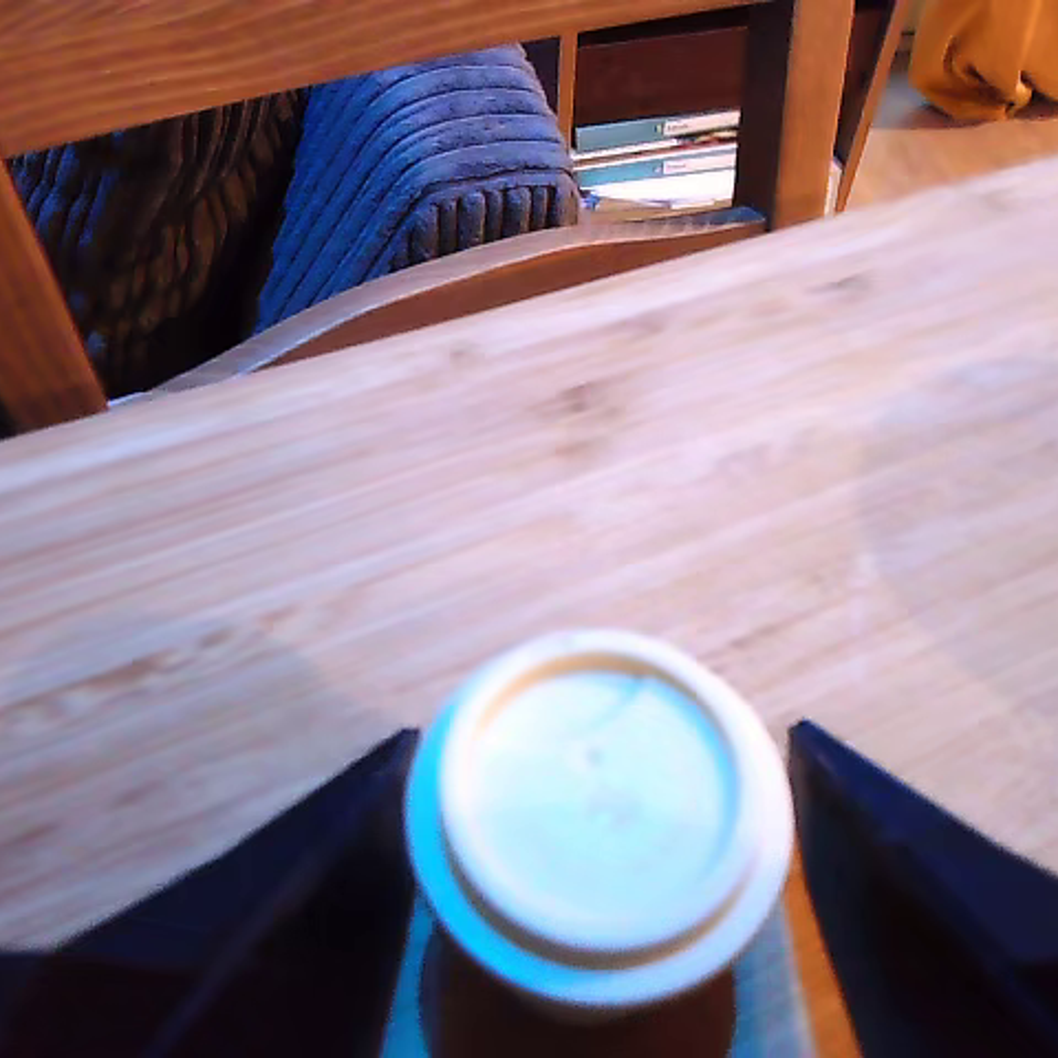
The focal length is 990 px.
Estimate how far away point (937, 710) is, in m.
0.148
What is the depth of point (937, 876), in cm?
8.7
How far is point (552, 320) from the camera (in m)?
0.198
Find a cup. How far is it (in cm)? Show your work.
Location: (596, 799)
Opposite edges: (444, 711), (755, 933)
Size in the image = √((755 - 444)² + (933 - 711)²) = 382 px
Real size ≈ 3.5 cm
Distance = focal length · real size / size in the image = 990 · 3.5 / 382 = 9.1 cm
